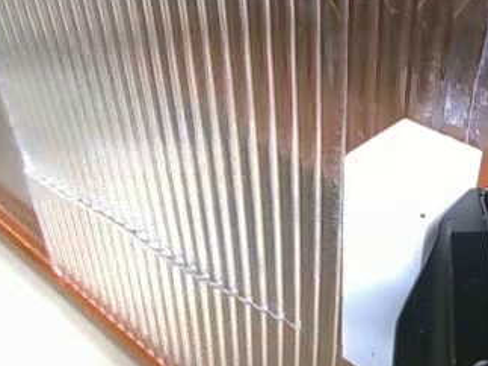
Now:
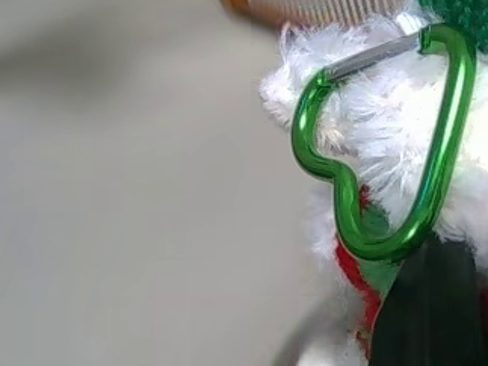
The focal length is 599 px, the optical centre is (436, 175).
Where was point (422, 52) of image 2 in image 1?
moved
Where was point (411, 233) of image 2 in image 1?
moved
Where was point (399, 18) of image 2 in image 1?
moved
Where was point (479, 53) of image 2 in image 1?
out of view
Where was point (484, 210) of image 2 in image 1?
out of view
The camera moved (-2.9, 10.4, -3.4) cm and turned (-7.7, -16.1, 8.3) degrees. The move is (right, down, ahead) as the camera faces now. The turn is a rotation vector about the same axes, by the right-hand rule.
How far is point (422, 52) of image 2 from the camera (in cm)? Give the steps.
Same point in image 1: it moved, so can't triangulate
Depth ≈ 9.8 cm
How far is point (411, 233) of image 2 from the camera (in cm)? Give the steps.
Same point in image 1: it moved, so can't triangulate
Depth ≈ 8.8 cm
